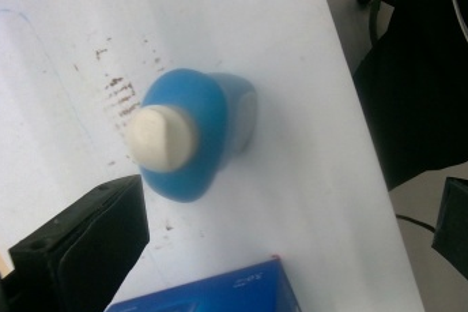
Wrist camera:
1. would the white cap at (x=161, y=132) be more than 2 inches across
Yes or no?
No.
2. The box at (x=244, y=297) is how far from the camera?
About 30.4 centimetres.
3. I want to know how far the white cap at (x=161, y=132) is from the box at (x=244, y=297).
About 23.2 centimetres.
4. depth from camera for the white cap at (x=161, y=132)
About 13.1 centimetres.
